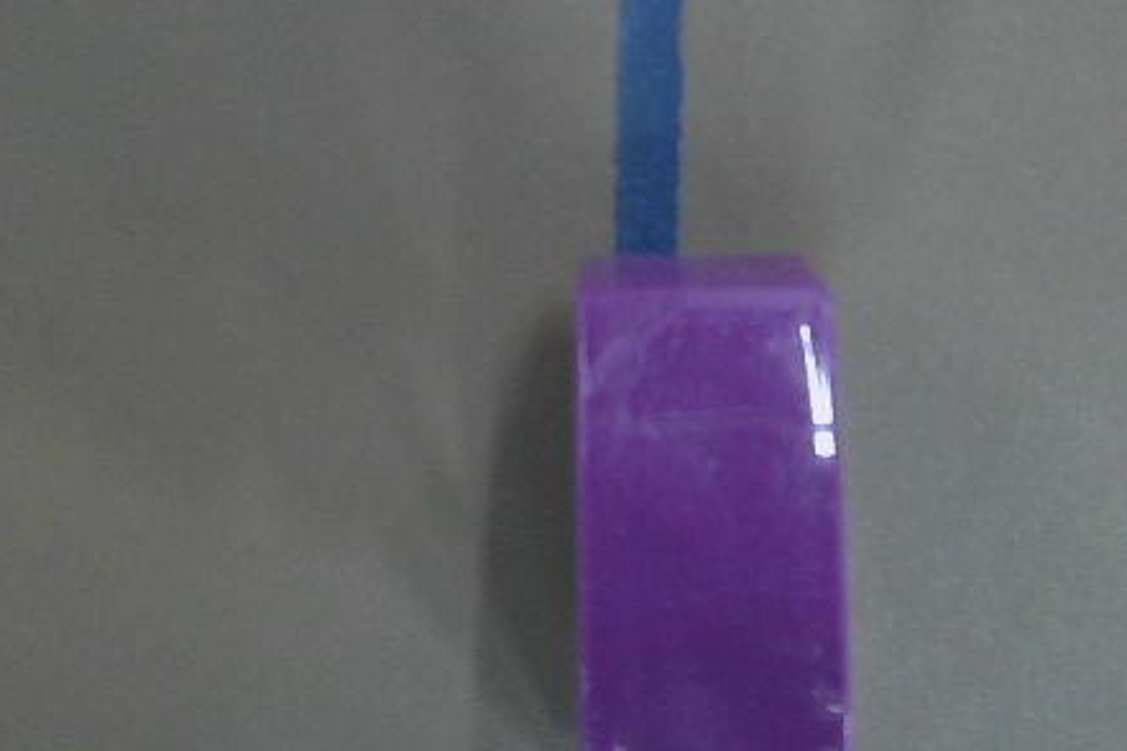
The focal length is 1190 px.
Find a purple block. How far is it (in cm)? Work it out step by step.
Position in the image: (714, 576)
Edge pixels: (582, 546), (843, 542)
Size in the image = sqrt((843 - 582)^2 + (546 - 542)^2) = 261 px
True size ≈ 3.0 cm
Depth = focal length * true size / size in the image = 1190 * 3.0 / 261 = 13.7 cm
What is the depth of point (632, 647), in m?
0.14
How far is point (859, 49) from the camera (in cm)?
16.5
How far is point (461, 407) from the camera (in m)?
0.17
